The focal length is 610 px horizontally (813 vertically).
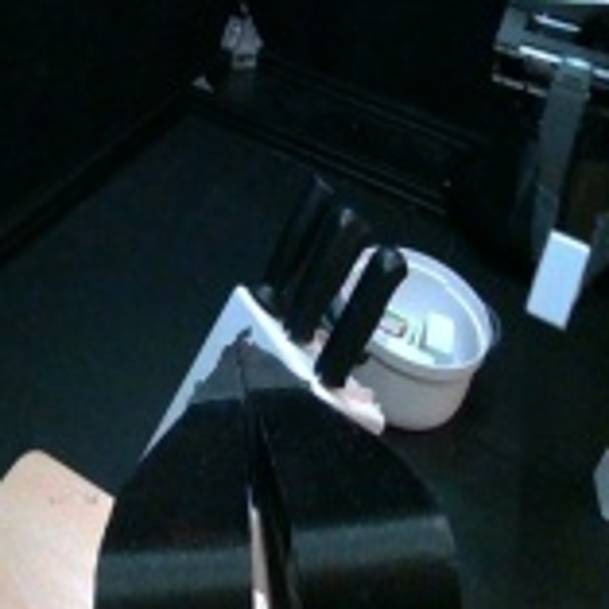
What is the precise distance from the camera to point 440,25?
894 millimetres

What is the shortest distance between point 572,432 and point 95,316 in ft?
1.364

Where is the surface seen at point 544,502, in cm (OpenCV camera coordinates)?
(18.1, 11.3, 48.8)

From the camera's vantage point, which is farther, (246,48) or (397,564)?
(246,48)

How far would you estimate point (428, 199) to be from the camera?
755 mm

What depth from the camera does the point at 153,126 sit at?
0.733m

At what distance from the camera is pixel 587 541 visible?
474 millimetres

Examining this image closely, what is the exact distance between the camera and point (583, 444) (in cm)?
54.0

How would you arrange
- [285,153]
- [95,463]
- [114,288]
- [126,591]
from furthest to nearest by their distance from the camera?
[285,153] → [114,288] → [95,463] → [126,591]

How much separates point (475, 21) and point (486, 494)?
0.577m

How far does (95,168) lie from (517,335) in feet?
1.492

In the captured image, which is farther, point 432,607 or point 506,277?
point 506,277

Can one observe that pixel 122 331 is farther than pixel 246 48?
No

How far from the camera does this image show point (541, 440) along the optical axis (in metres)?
0.533

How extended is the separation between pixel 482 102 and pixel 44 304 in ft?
2.188

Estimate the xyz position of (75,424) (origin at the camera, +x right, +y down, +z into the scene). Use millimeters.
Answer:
(-170, 67, 438)

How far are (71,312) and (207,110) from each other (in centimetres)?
35.4

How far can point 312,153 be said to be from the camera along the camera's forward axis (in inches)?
30.52

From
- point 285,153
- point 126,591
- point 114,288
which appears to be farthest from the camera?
point 285,153

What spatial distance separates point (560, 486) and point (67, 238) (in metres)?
0.463

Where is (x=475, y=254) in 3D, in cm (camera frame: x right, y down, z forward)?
(18.9, -4.3, 70.8)

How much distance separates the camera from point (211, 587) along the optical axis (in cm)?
6.2

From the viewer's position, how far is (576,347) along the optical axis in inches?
24.67
